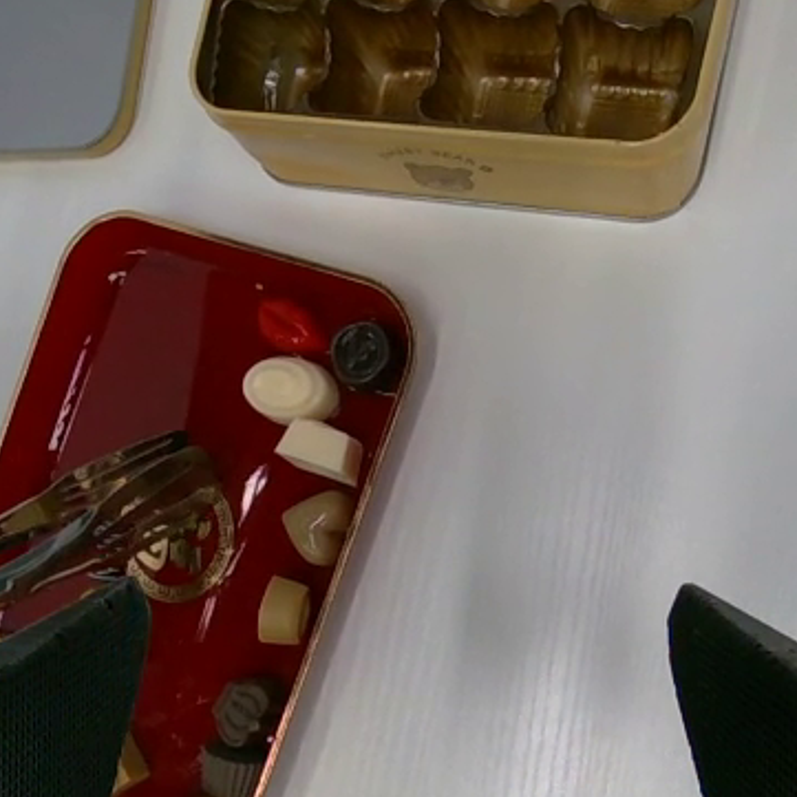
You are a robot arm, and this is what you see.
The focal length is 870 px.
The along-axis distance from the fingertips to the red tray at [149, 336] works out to 20.9 centimeters.
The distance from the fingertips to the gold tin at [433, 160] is 20.5 centimeters.
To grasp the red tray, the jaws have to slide left.
